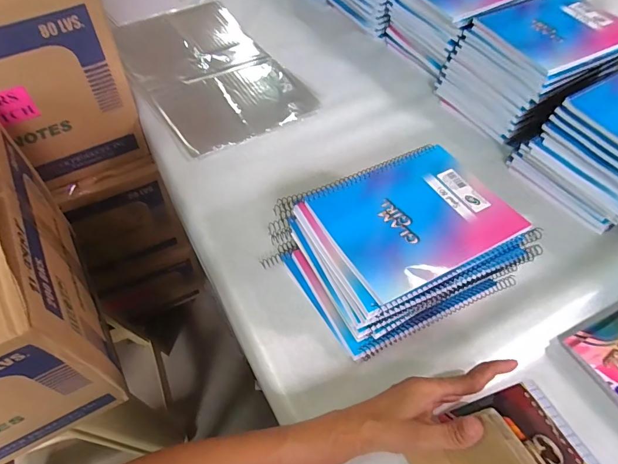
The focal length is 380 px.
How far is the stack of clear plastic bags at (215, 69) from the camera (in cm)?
67.6
